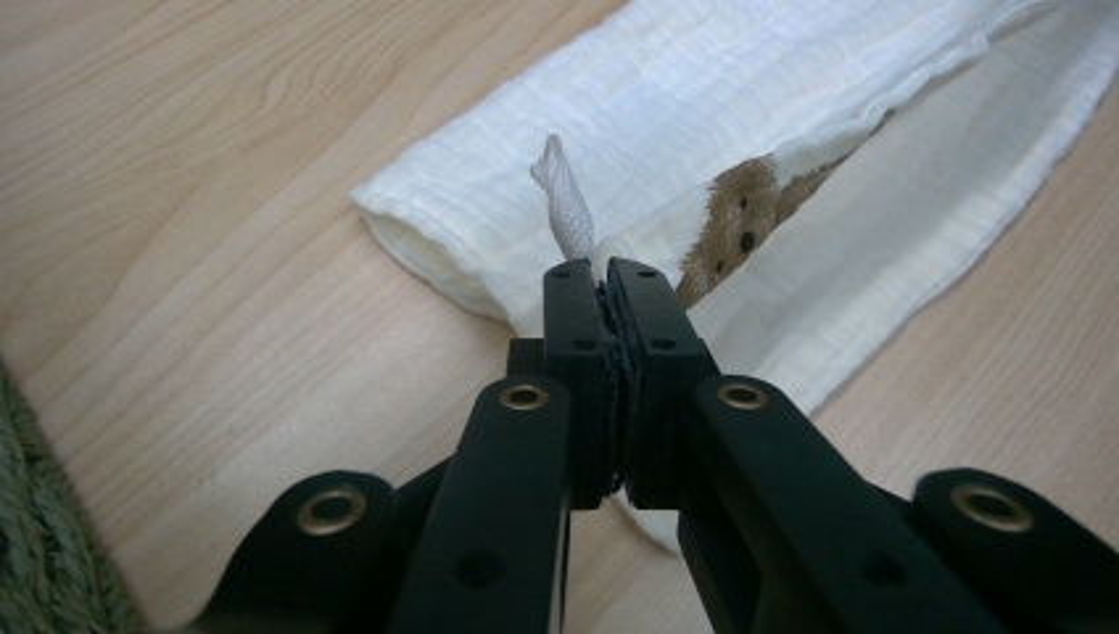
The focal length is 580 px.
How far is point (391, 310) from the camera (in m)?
0.166
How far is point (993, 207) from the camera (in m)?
0.189
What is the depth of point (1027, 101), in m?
0.211
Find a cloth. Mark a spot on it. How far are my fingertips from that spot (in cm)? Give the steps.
Where the fingertips would meet: pixel (610, 327), depth: about 11.2 cm
Cloth: pixel (869, 125), depth: about 19.5 cm
Forward = object depth - fingertip depth = 19.5 - 11.2 = 8.3 cm
Right of the fingertips: about 9.6 cm
Down from the fingertips: about -6.8 cm
Distance = sqrt(forward^2 + right^2 + down^2) = sqrt(8.3^2 + 9.6^2 + (-6.8)^2) = 14.4 cm
